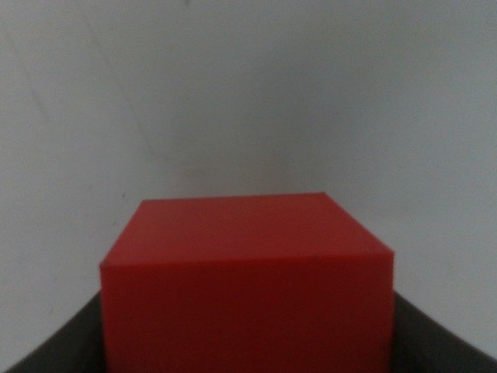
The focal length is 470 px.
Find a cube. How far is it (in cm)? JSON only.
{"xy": [245, 280], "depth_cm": 8.8}
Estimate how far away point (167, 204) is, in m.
0.145
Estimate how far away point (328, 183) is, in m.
0.172
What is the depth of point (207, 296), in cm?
8.8
